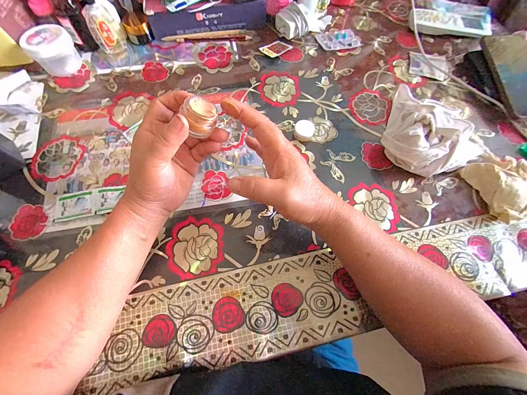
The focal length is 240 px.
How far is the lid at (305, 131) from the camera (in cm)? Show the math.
Opposite edges: (304, 119), (304, 141)
Actual size ≈ 3.4 cm
Size in the image = 141 − 119 = 22 px
Depth = focal length × actual size ÷ size in the image = 240 × 3.4 ÷ 22 = 37.1 cm
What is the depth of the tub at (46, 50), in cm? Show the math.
Opposite edges: (30, 28), (78, 71)
Actual size ≈ 10.6 cm
Size in the image = √((78 − 30)² + (71 − 28)²) = 64 px
Depth = focal length × actual size ÷ size in the image = 240 × 10.6 ÷ 64 = 39.8 cm
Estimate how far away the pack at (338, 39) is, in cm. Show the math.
Opposite edges: (316, 40), (360, 38)
Actual size ≈ 8.6 cm
Size in the image = √((360 − 316)² + (40 − 38)²) = 44 px
Depth = focal length × actual size ÷ size in the image = 240 × 8.6 ÷ 44 = 46.9 cm
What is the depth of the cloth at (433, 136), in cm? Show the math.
Opposite edges: (391, 108), (483, 153)
Actual size ≈ 15.1 cm
Size in the image = √((483 − 391)² + (153 − 108)²) = 102 px
Depth = focal length × actual size ÷ size in the image = 240 × 15.1 ÷ 102 = 35.5 cm
